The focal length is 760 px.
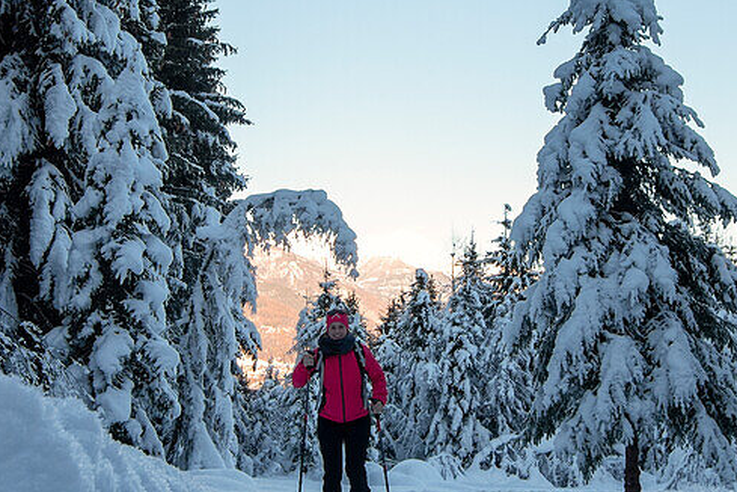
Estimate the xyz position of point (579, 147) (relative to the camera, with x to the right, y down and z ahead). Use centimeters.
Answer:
(344, -163, 1224)

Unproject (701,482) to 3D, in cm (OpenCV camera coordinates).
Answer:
(537, 374, 1277)

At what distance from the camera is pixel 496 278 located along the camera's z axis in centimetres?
3120

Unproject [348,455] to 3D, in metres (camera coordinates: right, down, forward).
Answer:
(-0.20, 2.13, 8.26)

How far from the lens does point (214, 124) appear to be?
17.5 meters

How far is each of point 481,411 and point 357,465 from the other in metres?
23.8

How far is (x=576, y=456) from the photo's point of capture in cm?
1238

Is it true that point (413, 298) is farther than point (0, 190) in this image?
Yes

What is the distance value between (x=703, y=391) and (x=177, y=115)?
1055 cm

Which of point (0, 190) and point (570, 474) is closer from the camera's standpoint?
point (0, 190)

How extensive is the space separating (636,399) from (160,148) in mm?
8265

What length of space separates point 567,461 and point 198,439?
6.38m

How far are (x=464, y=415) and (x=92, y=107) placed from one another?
895 inches

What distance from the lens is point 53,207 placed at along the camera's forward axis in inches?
419

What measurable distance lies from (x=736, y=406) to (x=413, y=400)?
82.8 ft

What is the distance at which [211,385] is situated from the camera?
15.5 m

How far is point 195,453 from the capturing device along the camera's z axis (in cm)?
1410

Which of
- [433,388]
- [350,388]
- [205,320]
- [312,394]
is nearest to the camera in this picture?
[350,388]

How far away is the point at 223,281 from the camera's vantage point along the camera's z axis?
50.9 feet

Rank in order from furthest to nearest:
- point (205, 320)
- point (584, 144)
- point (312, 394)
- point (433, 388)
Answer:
point (433, 388), point (205, 320), point (584, 144), point (312, 394)

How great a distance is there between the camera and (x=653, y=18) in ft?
40.5

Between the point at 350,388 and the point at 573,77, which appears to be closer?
the point at 350,388

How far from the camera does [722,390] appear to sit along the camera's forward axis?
1192 centimetres
